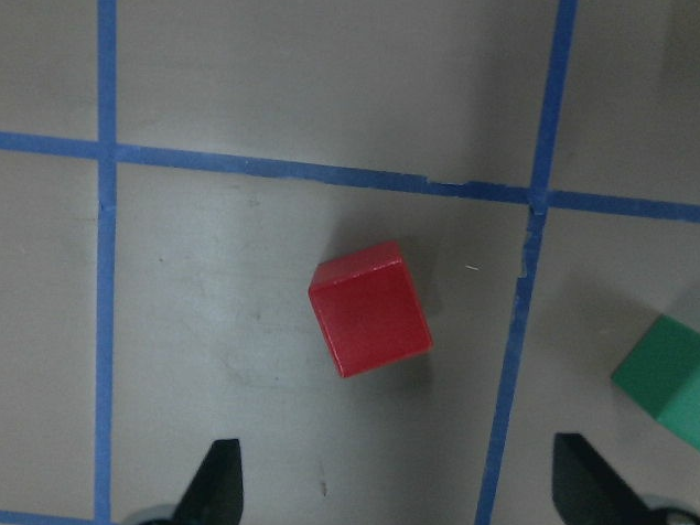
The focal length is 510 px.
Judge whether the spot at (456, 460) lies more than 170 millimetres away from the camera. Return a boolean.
True

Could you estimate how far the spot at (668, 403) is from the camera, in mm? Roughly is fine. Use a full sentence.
The photo places the spot at (668, 403) at a depth of 251 millimetres.

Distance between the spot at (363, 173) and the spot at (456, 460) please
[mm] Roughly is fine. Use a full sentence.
distance from the spot at (363, 173) to the spot at (456, 460) is roughly 183 millimetres

